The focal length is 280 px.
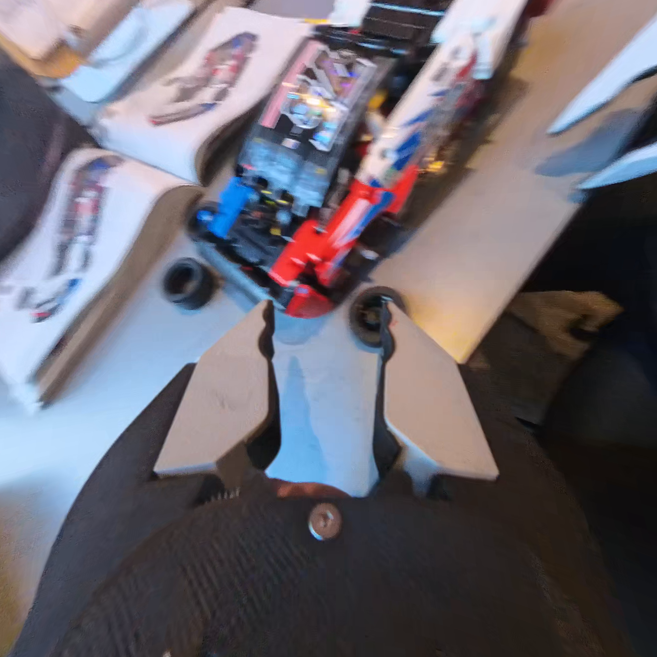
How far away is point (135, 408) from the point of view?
23.4 centimetres

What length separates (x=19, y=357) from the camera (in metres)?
0.276

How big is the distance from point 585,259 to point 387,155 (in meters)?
0.400

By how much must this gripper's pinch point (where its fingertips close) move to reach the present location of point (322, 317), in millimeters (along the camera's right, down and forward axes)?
(-4, 6, 62)

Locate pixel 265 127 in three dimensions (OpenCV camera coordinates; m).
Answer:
(-0.041, -0.129, 0.176)

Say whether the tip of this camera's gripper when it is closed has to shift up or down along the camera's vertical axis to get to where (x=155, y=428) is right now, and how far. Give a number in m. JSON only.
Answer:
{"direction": "down", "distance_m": 0.040}

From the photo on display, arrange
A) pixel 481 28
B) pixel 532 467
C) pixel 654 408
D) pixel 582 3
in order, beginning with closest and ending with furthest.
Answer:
pixel 532 467
pixel 481 28
pixel 582 3
pixel 654 408

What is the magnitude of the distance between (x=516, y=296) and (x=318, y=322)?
0.839m

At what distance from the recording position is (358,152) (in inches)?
6.46

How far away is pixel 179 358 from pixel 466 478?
238 mm

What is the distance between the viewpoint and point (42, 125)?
1.021 feet

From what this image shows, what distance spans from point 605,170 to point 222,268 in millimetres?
257

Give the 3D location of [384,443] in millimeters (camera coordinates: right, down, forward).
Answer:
(15, 30, 72)

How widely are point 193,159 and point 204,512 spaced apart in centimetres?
31.3

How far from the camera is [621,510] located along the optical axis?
0.800ft

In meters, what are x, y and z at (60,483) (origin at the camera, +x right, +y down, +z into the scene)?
(-0.223, 0.129, 0.230)

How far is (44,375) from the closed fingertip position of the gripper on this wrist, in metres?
0.284

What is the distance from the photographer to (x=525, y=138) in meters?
0.215

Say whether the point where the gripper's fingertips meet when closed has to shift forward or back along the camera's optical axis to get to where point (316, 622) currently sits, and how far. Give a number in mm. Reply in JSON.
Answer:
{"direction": "back", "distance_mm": 113}

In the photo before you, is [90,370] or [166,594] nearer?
[166,594]

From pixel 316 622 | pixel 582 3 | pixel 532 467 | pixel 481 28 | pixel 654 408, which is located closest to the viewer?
pixel 316 622

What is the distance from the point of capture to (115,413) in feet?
0.778

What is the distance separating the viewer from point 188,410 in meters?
0.075

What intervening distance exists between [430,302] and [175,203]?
26.1 centimetres

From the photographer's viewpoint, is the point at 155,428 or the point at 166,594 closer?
the point at 166,594

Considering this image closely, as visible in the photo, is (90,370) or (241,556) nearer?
(241,556)

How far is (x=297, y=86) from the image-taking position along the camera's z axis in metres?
0.166
